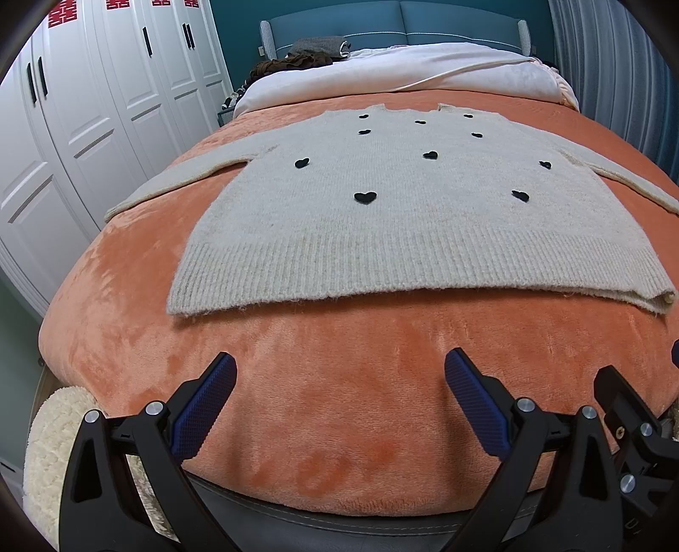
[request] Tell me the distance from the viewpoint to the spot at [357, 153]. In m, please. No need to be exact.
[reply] 0.31
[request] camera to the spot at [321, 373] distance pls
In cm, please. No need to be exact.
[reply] 13
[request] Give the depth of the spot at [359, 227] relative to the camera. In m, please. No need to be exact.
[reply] 0.20
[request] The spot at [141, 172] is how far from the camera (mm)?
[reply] 966
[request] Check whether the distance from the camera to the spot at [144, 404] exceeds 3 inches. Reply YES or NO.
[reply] YES
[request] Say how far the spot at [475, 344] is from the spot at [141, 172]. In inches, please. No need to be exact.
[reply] 58
